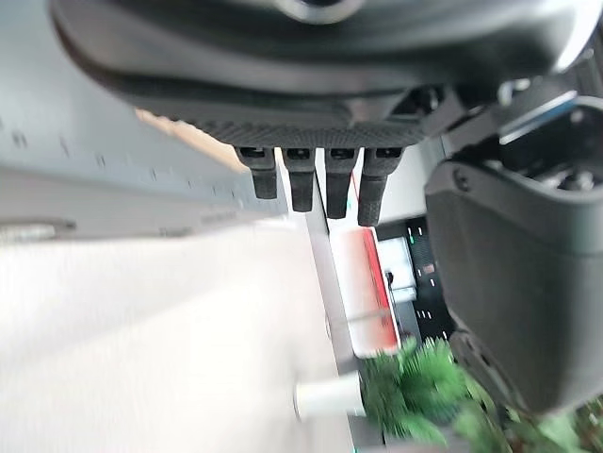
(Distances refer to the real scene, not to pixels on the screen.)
dist the point at <515, 240> to the point at <583, 224>? Tell me briefly.
About 1.1 centimeters, straight-line.
dist the point at <469, 353> to the point at <520, 392>? Tell me briefly.
About 1.7 centimeters, straight-line.
dist the point at <309, 170> to the point at <464, 194>? Tell me briefly.
About 9.7 centimeters, straight-line.
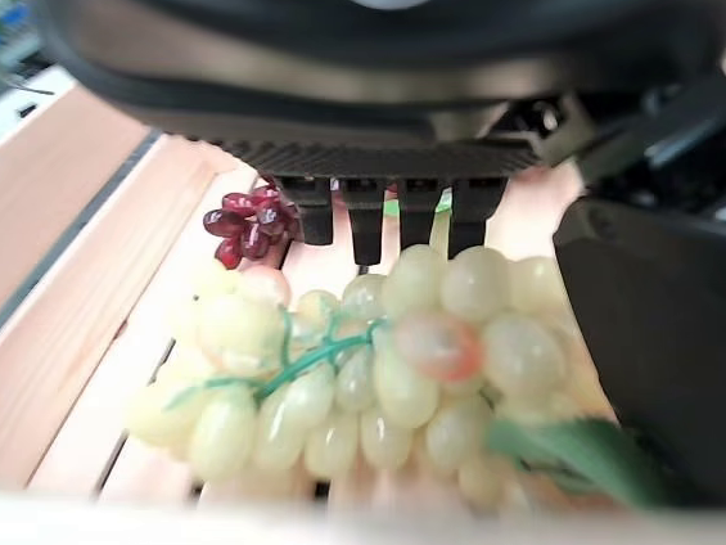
dist the point at <676, 379> to the point at <247, 338>? Tell me briefly.
About 10.5 centimeters, straight-line.
dist the point at <226, 120> to the point at <357, 228>? Tell me briefly.
About 7.9 centimeters, straight-line.
dist the point at <554, 386> to the point at <230, 242>? Tell me briefly.
About 22.5 centimeters, straight-line.
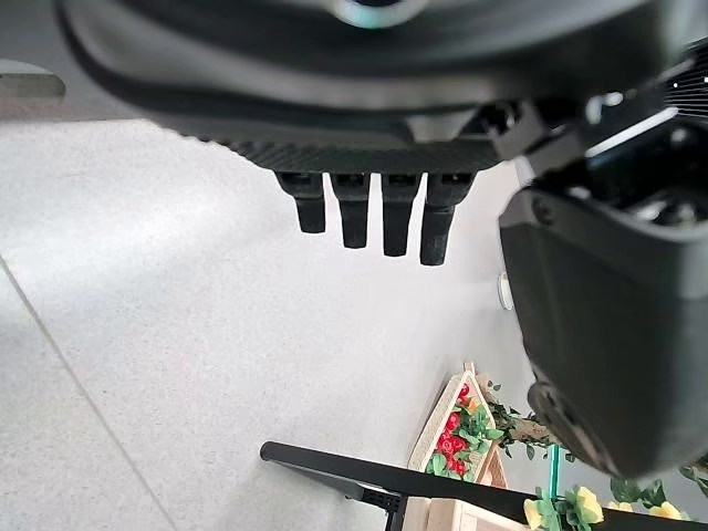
dist the point at <542, 331> to the point at <261, 363>? Tell me briefly.
About 65.4 centimeters, straight-line.
dist the point at <198, 420> to the point at <310, 195>? Tell me briefly.
About 55.8 centimeters, straight-line.
dist the point at <637, 337> to the point at <154, 151>? Tell me briefly.
About 67.4 centimeters, straight-line.
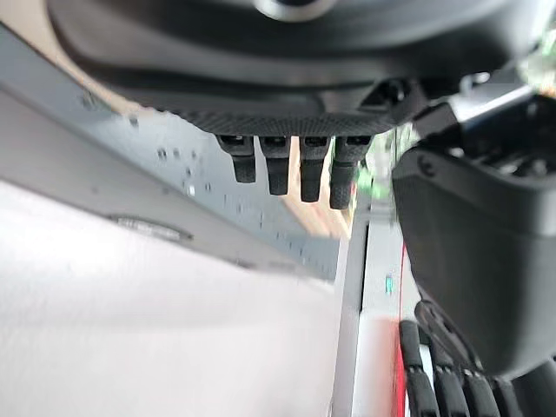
dist the point at <437, 307> to the point at <469, 334>? Tell me briefly.
About 1.1 centimeters, straight-line.
dist the point at <534, 352> to the point at <488, 19>? Tell me briefly.
About 8.1 centimeters, straight-line.
dist the point at <219, 98> to the point at <115, 127>? Tell me briefly.
About 27.5 centimeters, straight-line.
